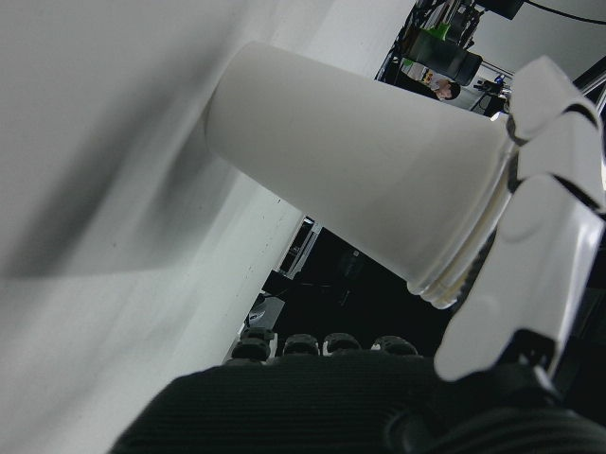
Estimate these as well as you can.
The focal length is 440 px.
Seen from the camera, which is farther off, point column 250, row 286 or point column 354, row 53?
Point column 250, row 286.
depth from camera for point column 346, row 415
3.2 inches.
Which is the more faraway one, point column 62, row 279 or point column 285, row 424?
Point column 62, row 279.
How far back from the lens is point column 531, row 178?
3.3 inches.
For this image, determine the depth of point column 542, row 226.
3.1 inches.
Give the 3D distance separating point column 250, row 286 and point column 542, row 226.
15.9 inches.
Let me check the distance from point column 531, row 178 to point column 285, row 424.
2.6 inches.
